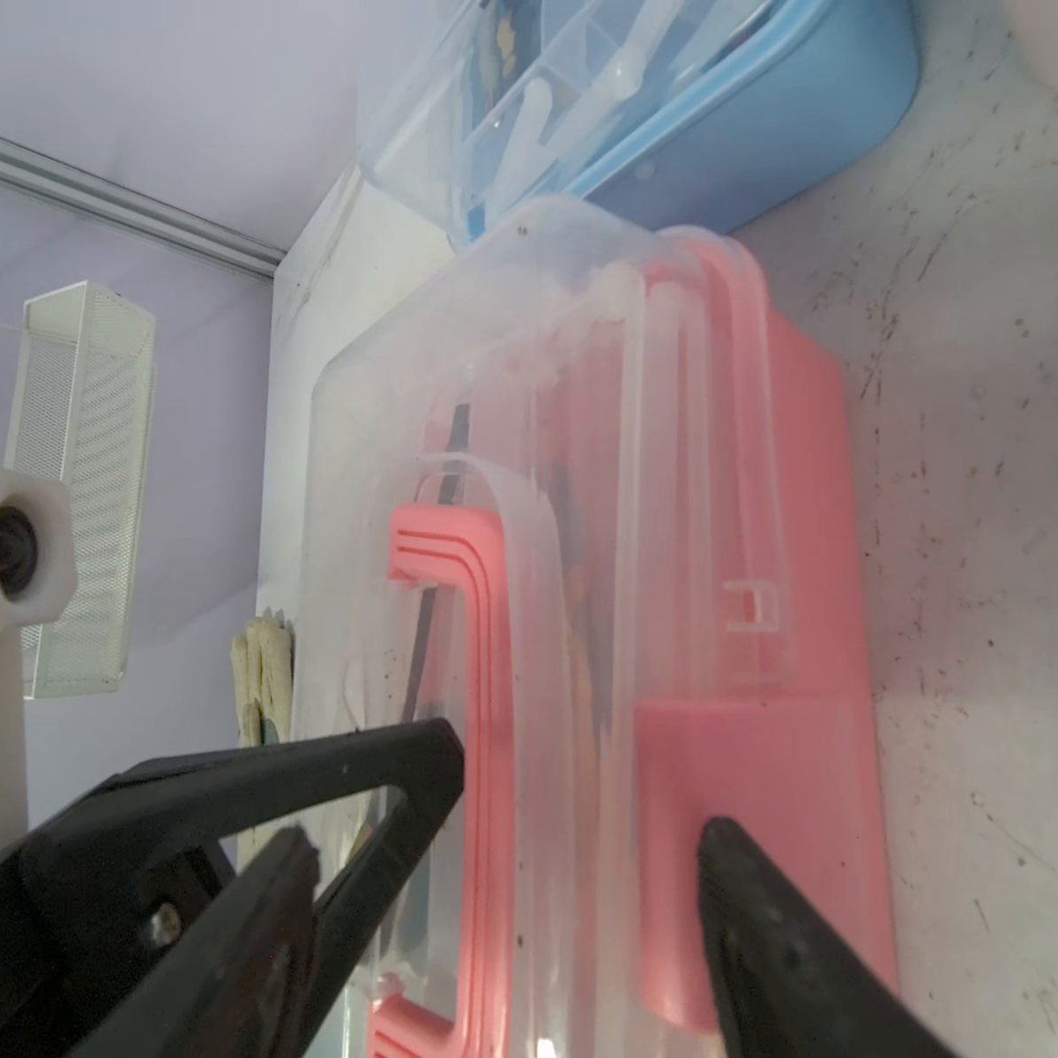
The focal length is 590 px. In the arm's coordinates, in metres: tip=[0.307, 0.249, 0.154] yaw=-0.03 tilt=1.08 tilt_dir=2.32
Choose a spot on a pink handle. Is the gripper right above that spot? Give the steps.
Pink handle: pixel (448, 541)
Where the gripper would land: (610, 834)
Gap right in the picture ≈ -0.043 m
Gap up in the picture ≈ 0.057 m
Picture right, in the arm's axes = (cos(yaw), sin(yaw)) = (cos(-0.03), sin(-0.03)) = (1.000, -0.030)
Picture up, in the arm's axes = (-sin(yaw), cos(yaw)) = (0.030, 1.000)
Move = gap right · picture right + gap up · picture up = -0.043 · (1.000, -0.030) + 0.057 · (0.030, 1.000) = (-0.041, 0.058) m
Target = tip + move = (0.307, 0.249) + (-0.041, 0.058) = (0.266, 0.307) m
Distance to move = √((-0.041)² + 0.058²) = 0.071 m
Lined up (within 0.02 m)? 0.071 ≥ 0.02, so no
